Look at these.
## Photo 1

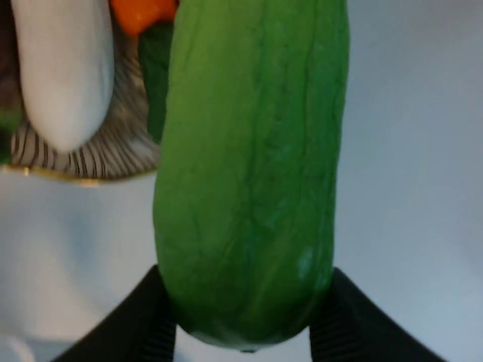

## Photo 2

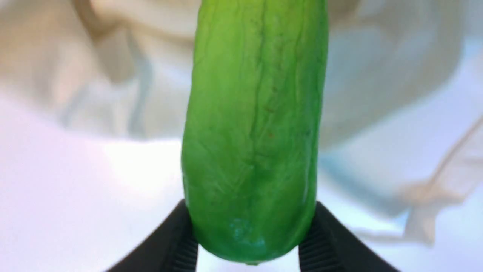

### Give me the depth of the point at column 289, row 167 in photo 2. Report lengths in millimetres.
The estimated depth of the point at column 289, row 167 in photo 2 from the camera is 94 mm.

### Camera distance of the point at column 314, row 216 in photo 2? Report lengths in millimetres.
Along the camera's viewing axis, the point at column 314, row 216 in photo 2 is 101 mm out.

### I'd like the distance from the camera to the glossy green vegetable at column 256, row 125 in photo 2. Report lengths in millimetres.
Measured from the camera, the glossy green vegetable at column 256, row 125 in photo 2 is 92 mm away.

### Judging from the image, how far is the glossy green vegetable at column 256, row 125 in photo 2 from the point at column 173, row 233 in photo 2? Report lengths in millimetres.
The distance separating the glossy green vegetable at column 256, row 125 in photo 2 and the point at column 173, row 233 in photo 2 is roughly 36 mm.

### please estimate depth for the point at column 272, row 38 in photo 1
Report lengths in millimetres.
The range from the camera to the point at column 272, row 38 in photo 1 is 89 mm.

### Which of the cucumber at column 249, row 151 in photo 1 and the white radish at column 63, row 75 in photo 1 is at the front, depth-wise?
Comparing how far the cucumber at column 249, row 151 in photo 1 and the white radish at column 63, row 75 in photo 1 are from the camera, the nearer is the cucumber.

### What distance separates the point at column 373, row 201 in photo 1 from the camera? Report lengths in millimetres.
The camera is separated from the point at column 373, row 201 in photo 1 by 308 mm.

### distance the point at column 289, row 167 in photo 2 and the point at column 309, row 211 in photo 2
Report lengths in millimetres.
The distance separating the point at column 289, row 167 in photo 2 and the point at column 309, row 211 in photo 2 is roughly 16 mm.

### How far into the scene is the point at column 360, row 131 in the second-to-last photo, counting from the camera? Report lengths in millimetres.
The depth at the point at column 360, row 131 in the second-to-last photo is 310 mm.

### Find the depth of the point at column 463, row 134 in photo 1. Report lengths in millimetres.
The point at column 463, row 134 in photo 1 is at a depth of 333 mm.

